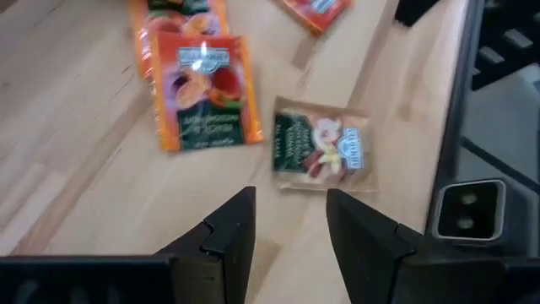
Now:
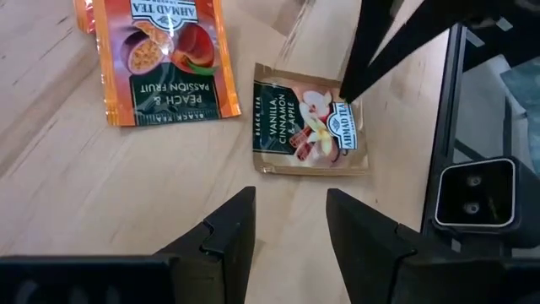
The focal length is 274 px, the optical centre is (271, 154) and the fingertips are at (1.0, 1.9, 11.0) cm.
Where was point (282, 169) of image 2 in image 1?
[297, 185]
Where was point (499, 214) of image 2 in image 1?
[488, 229]
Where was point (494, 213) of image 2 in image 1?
[484, 228]
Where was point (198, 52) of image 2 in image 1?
[229, 89]
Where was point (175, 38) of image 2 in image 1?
[212, 79]
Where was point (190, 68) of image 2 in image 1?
[222, 103]
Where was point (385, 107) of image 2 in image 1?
[391, 130]
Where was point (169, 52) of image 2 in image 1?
[206, 90]
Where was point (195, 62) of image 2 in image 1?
[226, 98]
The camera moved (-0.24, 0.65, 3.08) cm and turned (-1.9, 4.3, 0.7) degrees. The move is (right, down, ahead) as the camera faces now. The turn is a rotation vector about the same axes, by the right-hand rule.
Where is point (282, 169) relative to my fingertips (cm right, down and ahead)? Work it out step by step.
Match in image 1: (297, 185)
Lens distortion: small
With the camera's turn undone = (297, 185) rotated by (1.9, -4.3, -0.7) degrees = (277, 176)
Shift in y = 176 - 169 = 7 px, too small to triangulate
Estimated depth ≈ 15.8 cm
Right of the camera = (x - centre x) × depth / focal length = (282 - 271) × 15.8 / 274 = 0.6 cm
Down from the camera = (y - centre y) × depth / focal length = (169 - 154) × 15.8 / 274 = 0.9 cm
From the fingertips = (right, down, depth) - fingertips = (0.6, 0.9, 15.8) - (1.0, 1.9, 11.0) = (-0.4, -1.0, 4.8) cm
Between the fingers? no
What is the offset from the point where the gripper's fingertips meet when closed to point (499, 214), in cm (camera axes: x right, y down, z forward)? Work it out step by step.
Match in image 1: (488, 229)
Lens distortion: small
With the camera's turn undone = (488, 229) rotated by (1.9, -4.3, -0.7) degrees = (456, 213)
Shift in x = 456 - 499 = -43 px
Pixels from centre = 456 - 271 = 185 px
Depth = (focal length × move right - pixels from centre × move ahead) / shift = (274 × (-0.24) - 185 × 3.08) / (-43) = (-65.76 - 569.8) / (-43) = -635.56 / (-43) = 14.8 cm
Right of the camera = (x - centre x) × depth / focal length = (499 - 271) × 14.8 / 274 = 12.3 cm
Down from the camera = (y - centre y) × depth / focal length = (214 - 154) × 14.8 / 274 = 3.2 cm
From the fingertips = (right, down, depth) - fingertips = (12.3, 3.2, 14.8) - (1.0, 1.9, 11.0) = (11.3, 1.3, 3.8) cm
Between the fingers? no
